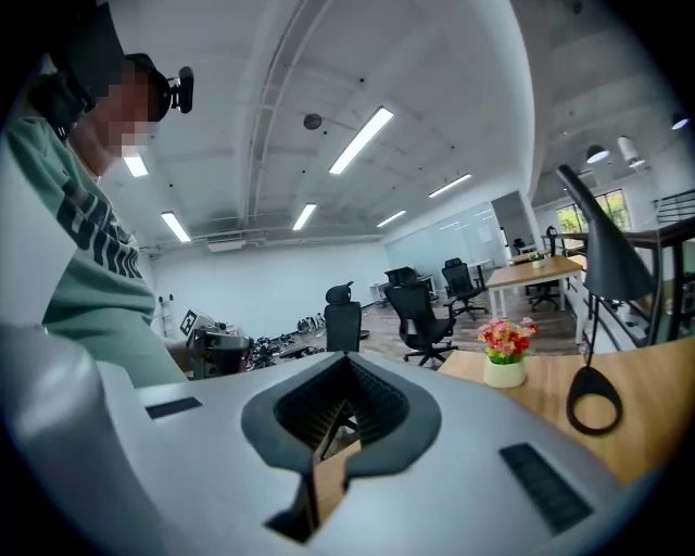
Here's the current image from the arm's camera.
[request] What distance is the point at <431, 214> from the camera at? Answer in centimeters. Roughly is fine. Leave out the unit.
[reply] 503
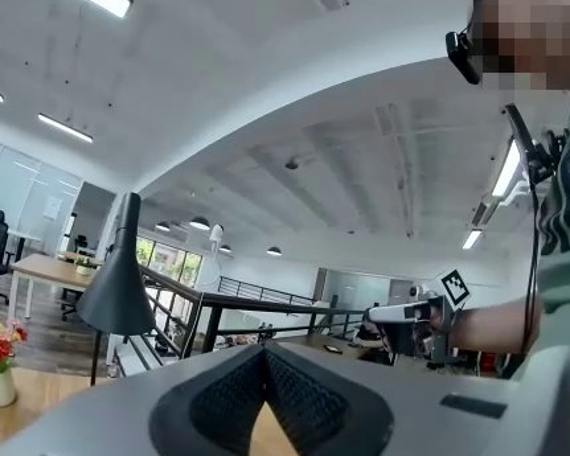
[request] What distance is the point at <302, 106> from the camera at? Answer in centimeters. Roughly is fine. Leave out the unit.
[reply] 108
